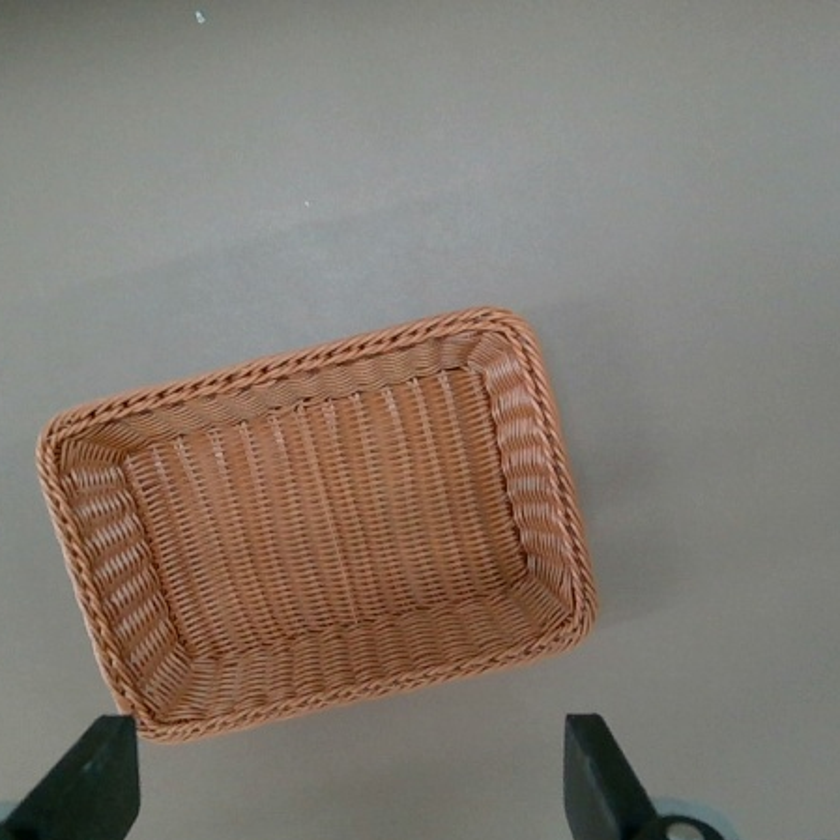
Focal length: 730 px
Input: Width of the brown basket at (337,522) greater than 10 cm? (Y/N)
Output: Y
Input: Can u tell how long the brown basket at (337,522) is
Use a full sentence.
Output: The real-world length of the brown basket at (337,522) comes to approximately 34.1 cm.
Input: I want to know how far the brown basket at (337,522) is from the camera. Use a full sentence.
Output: In camera coordinates, the brown basket at (337,522) has a depth of 54.6 cm.
